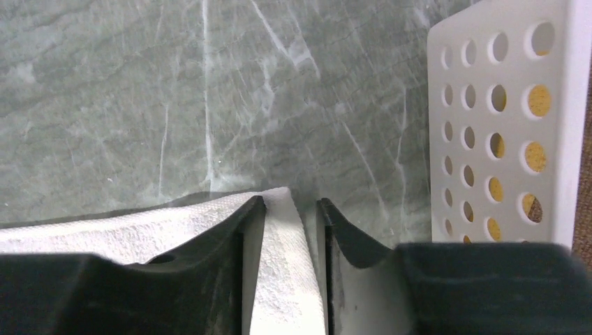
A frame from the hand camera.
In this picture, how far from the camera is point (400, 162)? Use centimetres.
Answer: approximately 15.3 cm
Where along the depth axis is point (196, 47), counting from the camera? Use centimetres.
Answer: approximately 13.2 cm
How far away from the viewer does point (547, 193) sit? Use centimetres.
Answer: approximately 7.4 cm
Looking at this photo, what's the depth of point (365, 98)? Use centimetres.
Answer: approximately 14.3 cm
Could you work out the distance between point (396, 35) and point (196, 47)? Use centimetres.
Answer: approximately 9.0 cm
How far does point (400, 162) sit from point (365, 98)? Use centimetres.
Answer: approximately 3.7 cm
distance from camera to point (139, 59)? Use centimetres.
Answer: approximately 13.2 cm
